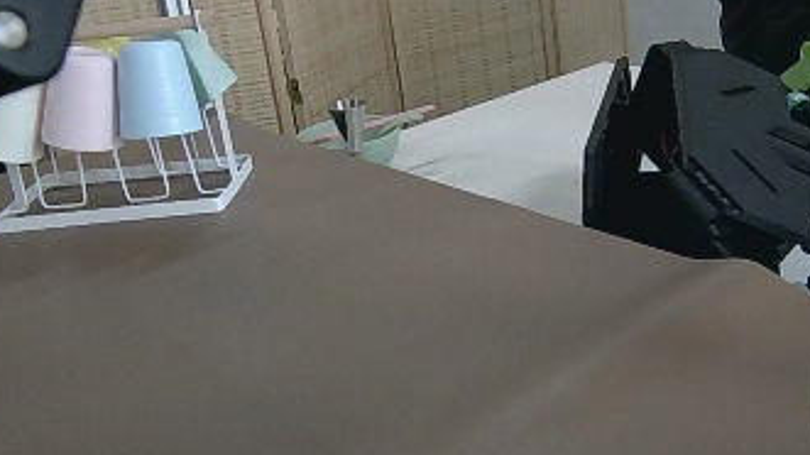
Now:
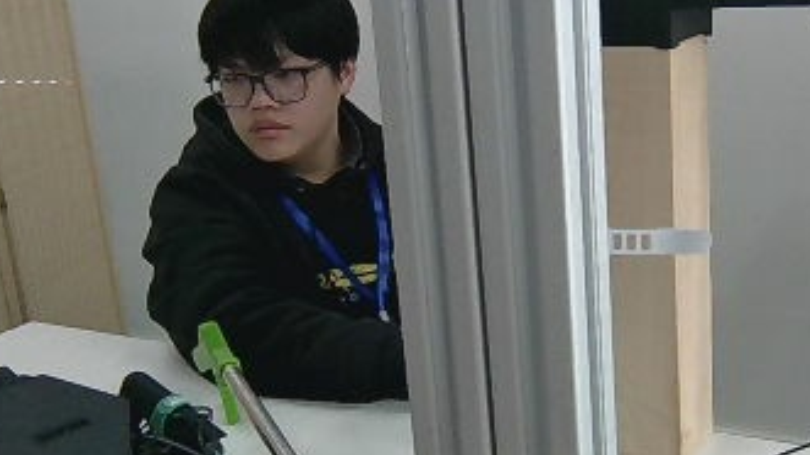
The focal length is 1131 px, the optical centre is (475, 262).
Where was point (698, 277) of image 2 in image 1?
out of view
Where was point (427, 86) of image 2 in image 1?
out of view
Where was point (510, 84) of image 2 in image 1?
out of view
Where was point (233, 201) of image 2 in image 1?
out of view
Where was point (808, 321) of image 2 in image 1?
out of view
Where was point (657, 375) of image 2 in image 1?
out of view
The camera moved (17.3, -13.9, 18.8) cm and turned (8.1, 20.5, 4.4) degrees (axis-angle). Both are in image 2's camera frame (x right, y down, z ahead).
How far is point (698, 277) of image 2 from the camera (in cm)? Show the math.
In image 1: out of view, so can't triangulate
Depth: about 105.9 cm
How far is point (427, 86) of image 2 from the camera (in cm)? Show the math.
In image 1: out of view, so can't triangulate
Depth: about 34.1 cm
